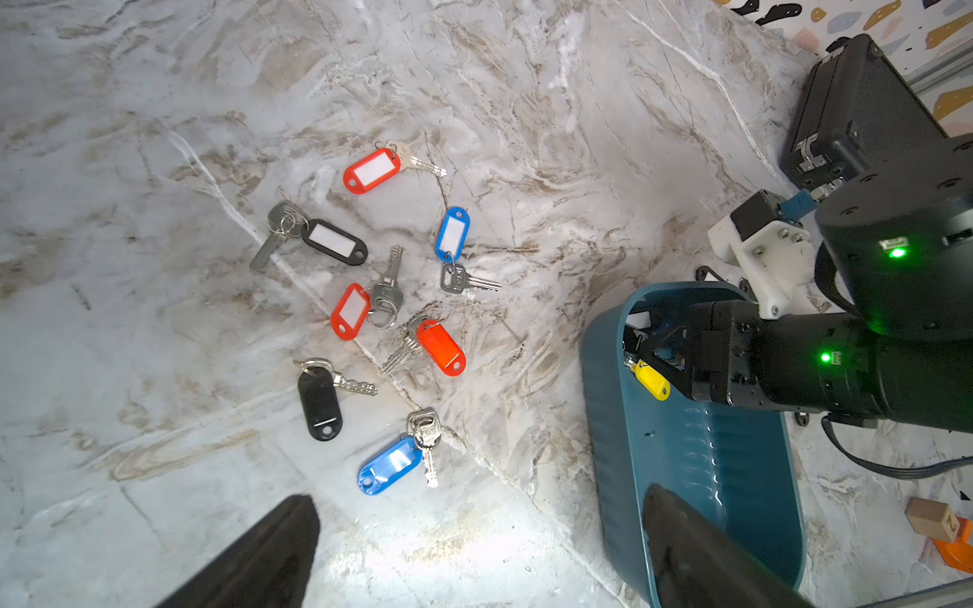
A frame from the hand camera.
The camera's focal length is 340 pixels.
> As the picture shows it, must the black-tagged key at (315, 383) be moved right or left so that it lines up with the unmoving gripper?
right
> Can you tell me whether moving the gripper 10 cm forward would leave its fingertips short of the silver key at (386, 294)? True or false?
true
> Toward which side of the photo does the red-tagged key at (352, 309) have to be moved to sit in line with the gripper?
right
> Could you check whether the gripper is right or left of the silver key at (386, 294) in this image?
right
